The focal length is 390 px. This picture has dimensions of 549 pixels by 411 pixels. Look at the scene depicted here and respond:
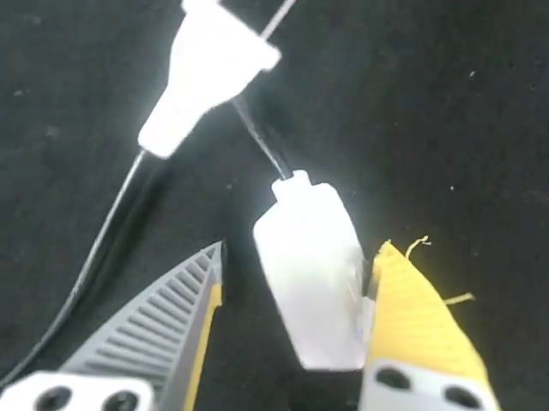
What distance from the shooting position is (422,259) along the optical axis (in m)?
0.133

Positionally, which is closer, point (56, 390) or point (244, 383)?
point (56, 390)

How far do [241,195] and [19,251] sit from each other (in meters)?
0.070

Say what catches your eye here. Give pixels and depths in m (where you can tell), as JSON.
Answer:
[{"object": "loose white two-prong plug", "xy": [211, 73], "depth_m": 0.105}, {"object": "white outlet socket block", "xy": [314, 274]}]

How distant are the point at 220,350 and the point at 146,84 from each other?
0.088 m

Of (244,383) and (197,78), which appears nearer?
(197,78)

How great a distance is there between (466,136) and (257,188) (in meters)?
0.068

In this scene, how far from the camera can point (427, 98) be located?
0.119 meters

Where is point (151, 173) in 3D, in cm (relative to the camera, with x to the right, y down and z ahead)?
(-3.4, -0.8, 11.6)

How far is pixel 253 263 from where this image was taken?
0.127m

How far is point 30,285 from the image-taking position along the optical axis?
0.401ft

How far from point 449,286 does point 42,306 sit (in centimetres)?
13.5

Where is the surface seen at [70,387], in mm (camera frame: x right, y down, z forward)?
(-35, 34, 70)

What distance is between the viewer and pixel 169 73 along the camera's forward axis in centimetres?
11.1

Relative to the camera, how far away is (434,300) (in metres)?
0.098

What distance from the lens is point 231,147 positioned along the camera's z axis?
0.117 m

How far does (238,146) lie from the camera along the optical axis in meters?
0.117
